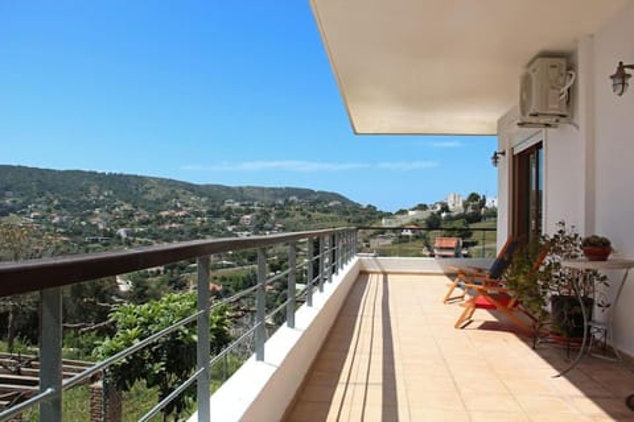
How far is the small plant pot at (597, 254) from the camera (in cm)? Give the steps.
Opposite edges: (583, 251), (611, 251)
Actual span ≈ 18.9 cm
Span in pixels = 611 − 583 = 28 px
Focal length ≈ 520 px
Depth = focal length × actual span / span in pixels = 520 × 18.9 / 28 = 351.0 cm
